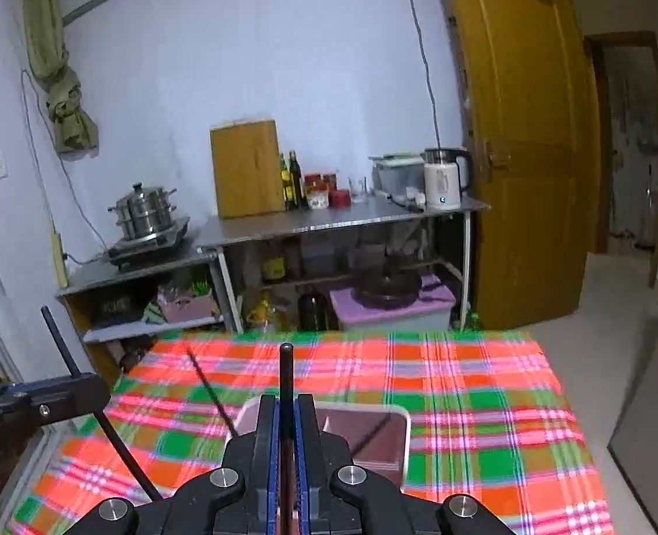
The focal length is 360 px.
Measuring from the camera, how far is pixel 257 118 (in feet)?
5.174

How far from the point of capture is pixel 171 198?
1.629m

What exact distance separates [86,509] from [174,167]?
5.186ft

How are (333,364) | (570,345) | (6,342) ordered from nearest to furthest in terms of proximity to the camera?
1. (333,364)
2. (6,342)
3. (570,345)

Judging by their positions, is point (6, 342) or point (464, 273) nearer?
point (6, 342)

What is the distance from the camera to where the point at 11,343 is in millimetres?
911

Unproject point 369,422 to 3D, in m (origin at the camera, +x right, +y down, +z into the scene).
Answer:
(0.038, 0.133, 0.289)

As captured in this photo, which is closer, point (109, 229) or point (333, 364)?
point (333, 364)

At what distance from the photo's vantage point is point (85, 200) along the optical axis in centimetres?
151.3

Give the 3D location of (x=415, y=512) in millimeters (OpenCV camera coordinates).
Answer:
(21, 53, 64)

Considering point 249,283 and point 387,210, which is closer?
point 387,210

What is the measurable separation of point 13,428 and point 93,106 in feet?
6.193

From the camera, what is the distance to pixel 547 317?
1.819 metres

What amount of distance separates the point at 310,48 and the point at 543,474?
1.784 metres

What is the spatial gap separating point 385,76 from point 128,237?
142.1 cm

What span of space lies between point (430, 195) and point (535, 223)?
64.2 centimetres

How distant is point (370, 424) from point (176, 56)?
178.8 centimetres

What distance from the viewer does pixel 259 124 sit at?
154.6cm

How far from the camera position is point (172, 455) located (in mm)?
393

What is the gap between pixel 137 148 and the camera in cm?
151.2

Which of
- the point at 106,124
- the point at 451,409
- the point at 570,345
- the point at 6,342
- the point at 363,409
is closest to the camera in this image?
the point at 363,409

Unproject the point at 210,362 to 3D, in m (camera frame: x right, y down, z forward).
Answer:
(-0.215, 0.172, 0.609)

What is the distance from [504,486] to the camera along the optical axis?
0.310 metres
